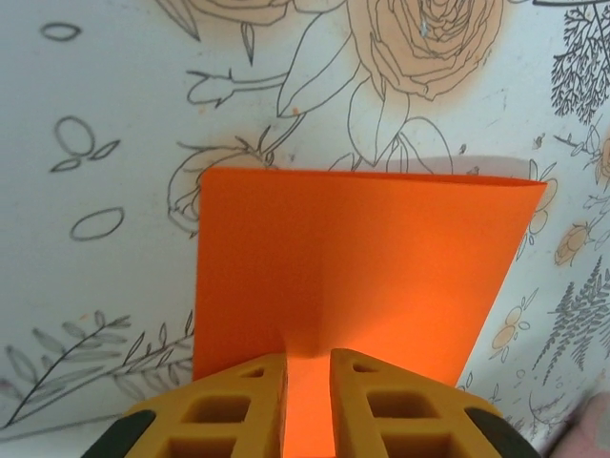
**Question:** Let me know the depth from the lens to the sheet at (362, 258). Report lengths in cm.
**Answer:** About 8.8 cm

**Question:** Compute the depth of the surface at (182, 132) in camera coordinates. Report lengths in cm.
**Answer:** About 6.0 cm

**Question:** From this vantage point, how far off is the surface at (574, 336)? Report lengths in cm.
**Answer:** About 18.7 cm

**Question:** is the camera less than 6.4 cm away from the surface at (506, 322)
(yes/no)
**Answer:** No

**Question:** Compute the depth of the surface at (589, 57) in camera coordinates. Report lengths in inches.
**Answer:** About 4.0 in

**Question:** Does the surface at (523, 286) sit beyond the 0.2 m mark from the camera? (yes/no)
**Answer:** No

